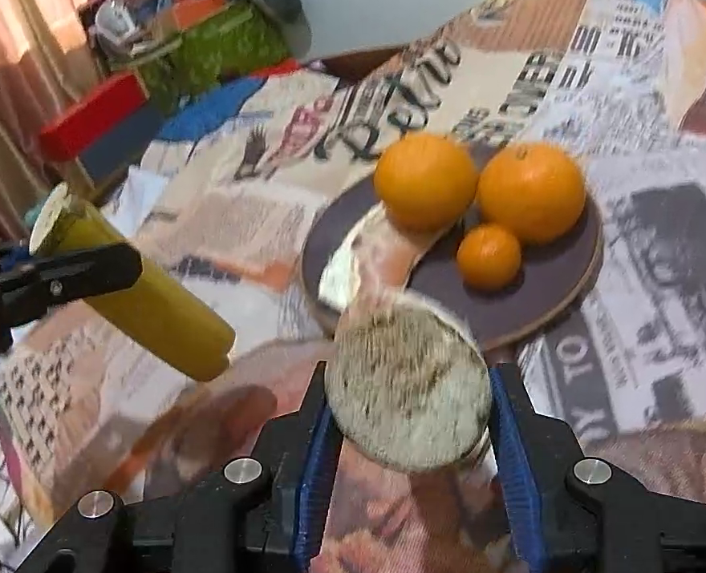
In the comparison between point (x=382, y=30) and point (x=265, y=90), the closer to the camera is point (x=265, y=90).
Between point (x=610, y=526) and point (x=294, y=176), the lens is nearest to point (x=610, y=526).
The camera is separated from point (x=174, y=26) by 1399 millimetres.
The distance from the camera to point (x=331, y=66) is 1072 millimetres.
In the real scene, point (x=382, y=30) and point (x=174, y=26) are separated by 720 millimetres, point to point.
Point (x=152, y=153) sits 1038 millimetres from the camera.
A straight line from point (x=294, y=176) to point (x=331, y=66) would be 763 millimetres long.
